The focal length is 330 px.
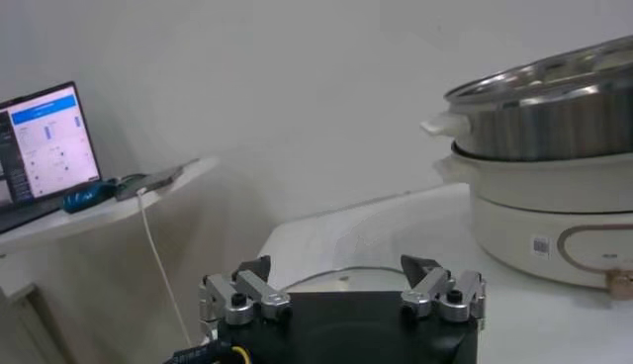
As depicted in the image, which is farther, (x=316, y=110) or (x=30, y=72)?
(x=30, y=72)

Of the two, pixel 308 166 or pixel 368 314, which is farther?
pixel 308 166

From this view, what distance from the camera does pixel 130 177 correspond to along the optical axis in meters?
0.734

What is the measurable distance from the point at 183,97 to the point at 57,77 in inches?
12.70

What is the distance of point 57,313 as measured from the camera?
3.406 ft

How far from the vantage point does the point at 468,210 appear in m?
0.584

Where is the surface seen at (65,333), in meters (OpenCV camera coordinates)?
(-0.838, 0.490, 1.061)

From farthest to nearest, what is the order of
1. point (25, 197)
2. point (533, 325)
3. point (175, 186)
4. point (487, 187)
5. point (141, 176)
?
1. point (25, 197)
2. point (141, 176)
3. point (175, 186)
4. point (487, 187)
5. point (533, 325)

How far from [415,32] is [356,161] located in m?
0.292

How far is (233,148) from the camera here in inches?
30.34

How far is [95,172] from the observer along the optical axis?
72.7 centimetres

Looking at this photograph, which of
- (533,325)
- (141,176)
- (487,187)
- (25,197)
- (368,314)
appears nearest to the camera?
(368,314)

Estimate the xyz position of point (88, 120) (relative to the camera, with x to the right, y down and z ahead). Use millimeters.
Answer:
(-573, -161, 798)

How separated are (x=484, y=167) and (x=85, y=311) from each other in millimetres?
1210

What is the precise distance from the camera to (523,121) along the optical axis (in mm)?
307

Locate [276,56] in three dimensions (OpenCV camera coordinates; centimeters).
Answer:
(-9.3, -27.6, 69.8)

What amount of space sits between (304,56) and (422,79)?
0.254 meters

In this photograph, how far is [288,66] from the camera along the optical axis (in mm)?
701

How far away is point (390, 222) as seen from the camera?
0.631 meters

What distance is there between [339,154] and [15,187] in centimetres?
75.8

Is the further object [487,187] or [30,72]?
[30,72]

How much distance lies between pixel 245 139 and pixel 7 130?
548mm

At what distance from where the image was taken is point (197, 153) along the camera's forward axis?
0.785m
